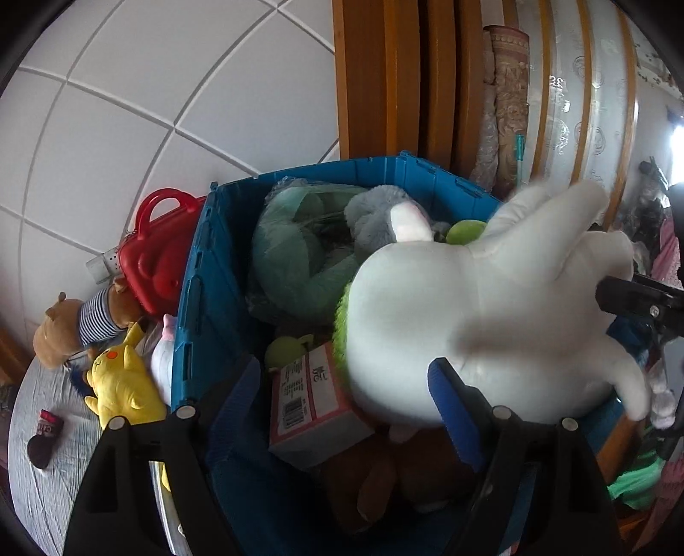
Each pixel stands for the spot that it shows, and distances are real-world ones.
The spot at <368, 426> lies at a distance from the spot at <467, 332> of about 11.7 centimeters.
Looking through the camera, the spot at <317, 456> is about 20.1 centimeters away.
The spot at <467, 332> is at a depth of 14.2 centimeters.
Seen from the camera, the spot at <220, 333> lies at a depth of 21.0 centimeters.
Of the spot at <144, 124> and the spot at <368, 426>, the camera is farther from the spot at <144, 124>.
